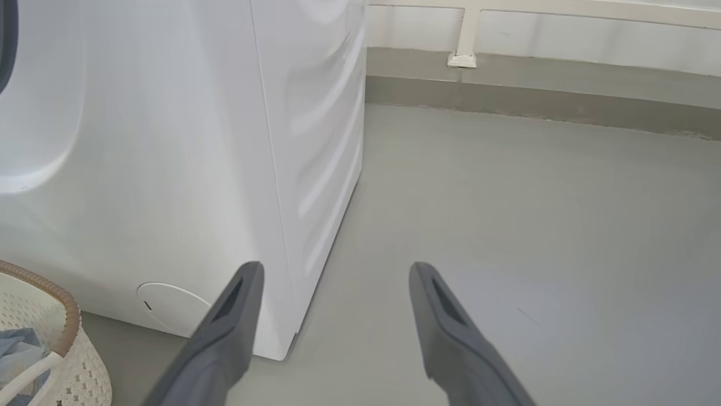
Of the washing machine at (167, 131) and point (363, 69), the one farther from the camera is point (363, 69).
From the viewpoint of this photo, point (499, 261) is 52.8 centimeters away.
Seen from the camera, point (297, 110) lies at a depth of 29.9 centimeters.
Point (558, 349) sits 42.9 centimeters from the camera.
The distance from the camera to point (116, 201) is 26.1 centimeters.
Relative to the camera, point (165, 268) sits at a depth of 30.7 centimeters.
